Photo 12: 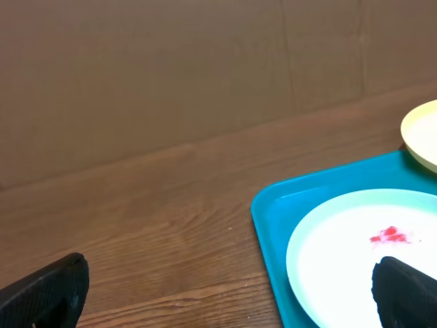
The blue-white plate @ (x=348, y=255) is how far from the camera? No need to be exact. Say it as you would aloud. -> twenty-eight centimetres
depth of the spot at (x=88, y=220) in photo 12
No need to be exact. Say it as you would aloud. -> forty-six centimetres
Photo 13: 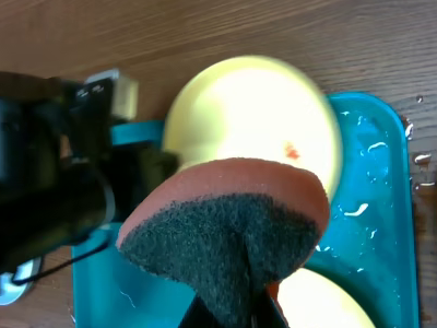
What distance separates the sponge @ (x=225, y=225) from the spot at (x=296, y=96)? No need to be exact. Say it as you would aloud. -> twenty-five centimetres
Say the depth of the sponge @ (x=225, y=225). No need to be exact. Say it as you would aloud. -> eight centimetres
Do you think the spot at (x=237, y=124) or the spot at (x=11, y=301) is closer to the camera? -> the spot at (x=237, y=124)
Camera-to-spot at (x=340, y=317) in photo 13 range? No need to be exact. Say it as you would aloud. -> thirty-one centimetres
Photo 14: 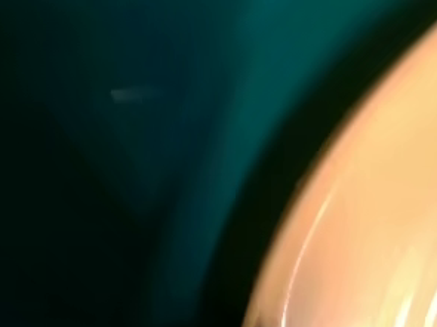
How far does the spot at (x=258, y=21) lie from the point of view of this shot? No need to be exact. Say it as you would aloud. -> eight centimetres
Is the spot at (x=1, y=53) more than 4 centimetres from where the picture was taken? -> yes
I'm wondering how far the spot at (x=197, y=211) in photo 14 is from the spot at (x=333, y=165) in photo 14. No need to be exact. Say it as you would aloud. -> three centimetres
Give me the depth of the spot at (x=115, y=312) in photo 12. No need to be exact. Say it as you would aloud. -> thirty centimetres
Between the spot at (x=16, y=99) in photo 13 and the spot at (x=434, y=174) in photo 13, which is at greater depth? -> the spot at (x=434, y=174) in photo 13
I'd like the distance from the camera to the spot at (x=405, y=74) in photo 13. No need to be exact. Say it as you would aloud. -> thirty-one centimetres
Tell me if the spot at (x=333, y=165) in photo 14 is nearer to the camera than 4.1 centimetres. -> no
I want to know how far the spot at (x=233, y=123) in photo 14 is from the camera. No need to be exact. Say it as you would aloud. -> eight centimetres
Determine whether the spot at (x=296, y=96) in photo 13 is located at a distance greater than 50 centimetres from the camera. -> no
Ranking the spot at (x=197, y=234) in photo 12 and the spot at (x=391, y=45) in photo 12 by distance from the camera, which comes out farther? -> the spot at (x=391, y=45) in photo 12
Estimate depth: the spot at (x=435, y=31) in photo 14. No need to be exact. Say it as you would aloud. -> nine centimetres
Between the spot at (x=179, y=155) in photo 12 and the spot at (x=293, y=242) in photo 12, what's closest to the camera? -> the spot at (x=293, y=242) in photo 12
